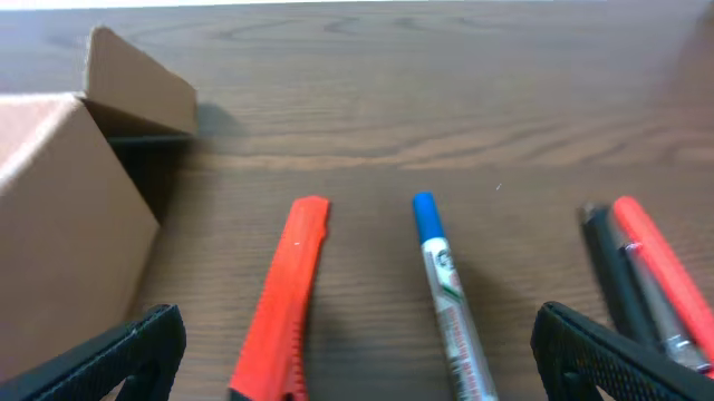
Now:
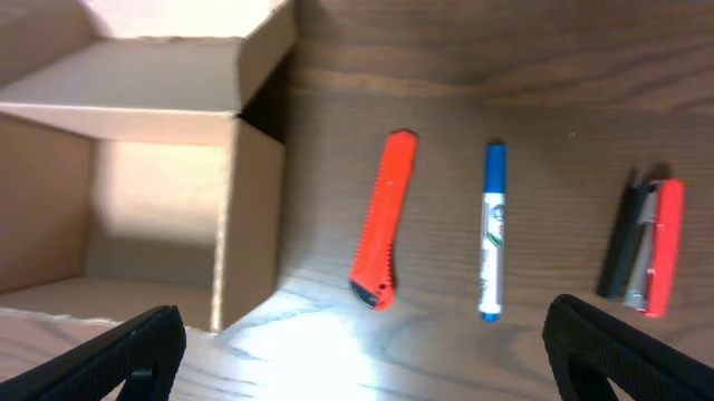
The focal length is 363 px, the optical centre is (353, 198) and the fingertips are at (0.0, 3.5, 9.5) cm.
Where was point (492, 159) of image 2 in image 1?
[421, 205]
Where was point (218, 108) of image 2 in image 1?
[52, 92]
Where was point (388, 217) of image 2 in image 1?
[295, 283]
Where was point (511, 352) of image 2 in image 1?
out of view
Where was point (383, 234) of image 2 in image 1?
[287, 308]
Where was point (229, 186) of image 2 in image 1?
[23, 162]
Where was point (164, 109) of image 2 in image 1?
out of view
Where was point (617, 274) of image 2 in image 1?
[637, 324]
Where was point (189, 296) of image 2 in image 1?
out of view
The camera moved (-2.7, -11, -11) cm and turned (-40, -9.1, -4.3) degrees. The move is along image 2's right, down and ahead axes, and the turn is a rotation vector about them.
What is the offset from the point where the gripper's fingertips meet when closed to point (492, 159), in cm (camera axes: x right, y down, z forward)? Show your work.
Match in image 1: (421, 205)
Lens distortion: small
Without the rotation = (421, 205) rotated by (40, 9.1, 4.3) degrees = (526, -93)
Disparity in y = -93 - 159 = -252 px
Pixels from centre = -93 - 198 = -291 px
Depth = (focal length · move down - pixels from centre · move ahead) / disparity = (363 · (-11) - (-291) · (-11)) / (-252) = (-3993 - 3201) / (-252) = -7194 / (-252) = 28.5 cm
Right of the camera = (x - centre x) · depth / focal length = (492 - 353) · 28.5 / 363 = 10.9 cm
Down from the camera = (y - centre y) · depth / focal length = (159 - 198) · 28.5 / 363 = -3.1 cm
Offset = (right, down, depth) - fingertips = (10.9, -3.1, 28.5) - (0.0, 3.5, 9.5) = (10.9, -6.6, 19.0) cm
Is that point where the fingertips would close? no
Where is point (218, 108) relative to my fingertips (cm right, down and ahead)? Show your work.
Match in image 1: (52, 92)
Lens distortion: small
Without the rotation = (52, 92) rotated by (40, 9.1, 4.3) degrees = (3, -324)
Disparity in y = -324 - 108 = -432 px
Pixels from centre = -324 - 198 = -522 px
Depth = (focal length · move down - pixels from centre · move ahead) / disparity = (363 · (-11) - (-522) · (-11)) / (-432) = (-3993 - 5742) / (-432) = -9735 / (-432) = 22.5 cm
Right of the camera = (x - centre x) · depth / focal length = (218 - 353) · 22.5 / 363 = -8.4 cm
Down from the camera = (y - centre y) · depth / focal length = (108 - 198) · 22.5 / 363 = -5.6 cm
Offset = (right, down, depth) - fingertips = (-8.4, -5.6, 22.5) - (0.0, 3.5, 9.5) = (-8.4, -9.1, 13.0) cm
Is that point where the fingertips would close? no
